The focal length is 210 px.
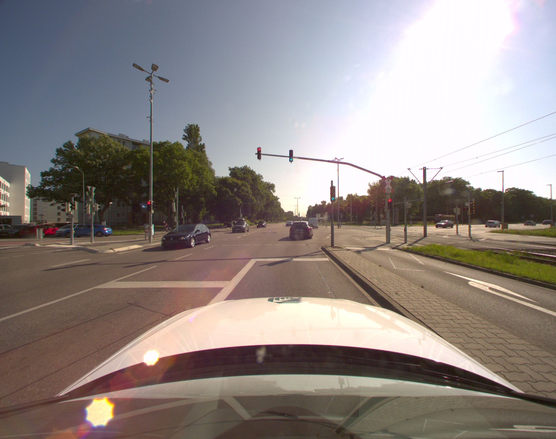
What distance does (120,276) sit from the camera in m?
6.03

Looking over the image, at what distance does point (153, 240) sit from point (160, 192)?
31.5 meters

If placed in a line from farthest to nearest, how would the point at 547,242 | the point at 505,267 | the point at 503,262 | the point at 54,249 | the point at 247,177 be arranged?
the point at 247,177
the point at 547,242
the point at 54,249
the point at 503,262
the point at 505,267

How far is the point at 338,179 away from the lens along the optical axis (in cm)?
4301

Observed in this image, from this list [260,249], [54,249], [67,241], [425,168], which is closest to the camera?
[260,249]

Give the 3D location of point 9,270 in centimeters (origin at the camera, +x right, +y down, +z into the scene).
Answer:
(-931, 177, 711)

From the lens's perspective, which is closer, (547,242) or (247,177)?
(547,242)

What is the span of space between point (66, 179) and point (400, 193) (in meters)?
91.2

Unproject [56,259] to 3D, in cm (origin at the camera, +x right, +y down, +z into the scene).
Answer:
(-998, 179, 920)

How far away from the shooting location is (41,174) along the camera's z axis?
35165 mm

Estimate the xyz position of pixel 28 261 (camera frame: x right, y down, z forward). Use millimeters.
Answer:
(-10615, 1799, 8713)

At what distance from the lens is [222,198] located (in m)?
44.5

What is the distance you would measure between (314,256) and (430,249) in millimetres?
5977

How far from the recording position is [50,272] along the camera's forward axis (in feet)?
21.9

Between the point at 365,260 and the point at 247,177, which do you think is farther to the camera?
the point at 247,177

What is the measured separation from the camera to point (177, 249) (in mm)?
11785

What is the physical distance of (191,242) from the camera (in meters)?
12.7

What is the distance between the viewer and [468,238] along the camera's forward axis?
18674 mm

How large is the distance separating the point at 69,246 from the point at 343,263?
18.3 meters

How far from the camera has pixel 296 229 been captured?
53.7 ft

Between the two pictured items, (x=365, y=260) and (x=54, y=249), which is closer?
(x=365, y=260)

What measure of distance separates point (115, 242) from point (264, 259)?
14453mm

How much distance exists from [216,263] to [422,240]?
17.2 metres
